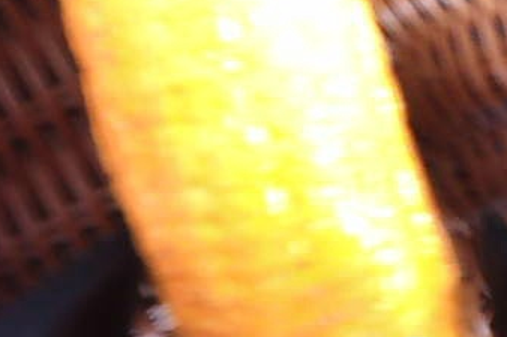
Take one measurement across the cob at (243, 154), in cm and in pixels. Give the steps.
Physical size: about 4.5 cm
Edges: (114, 193), (404, 106)
Size in the image = sqrt((404 - 114)^2 + (193 - 106)^2) = 303 px
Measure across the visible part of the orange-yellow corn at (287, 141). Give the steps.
Physical size: about 4.5 cm
Edges: (114, 194), (404, 106)
Size in the image = sqrt((404 - 114)^2 + (194 - 106)^2) = 303 px
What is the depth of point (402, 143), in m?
0.102
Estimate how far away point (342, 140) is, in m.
0.093
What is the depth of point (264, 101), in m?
0.090
